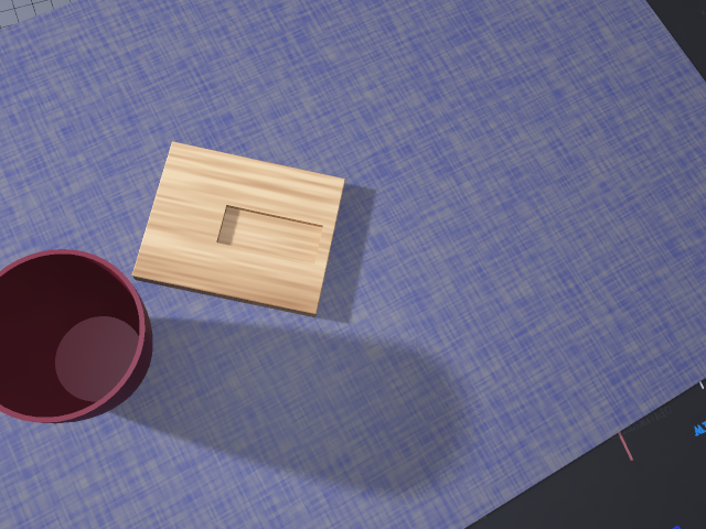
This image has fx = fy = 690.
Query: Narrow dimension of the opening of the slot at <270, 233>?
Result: 2.6 cm
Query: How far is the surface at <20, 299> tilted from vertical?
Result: 7°
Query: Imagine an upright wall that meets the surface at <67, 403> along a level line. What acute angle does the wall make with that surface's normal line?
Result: 75°
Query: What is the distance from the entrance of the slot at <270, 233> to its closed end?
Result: 0.4 cm
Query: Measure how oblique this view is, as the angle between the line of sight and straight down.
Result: 17°
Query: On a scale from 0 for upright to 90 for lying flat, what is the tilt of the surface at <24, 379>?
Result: 12°
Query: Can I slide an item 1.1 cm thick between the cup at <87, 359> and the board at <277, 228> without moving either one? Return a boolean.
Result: true
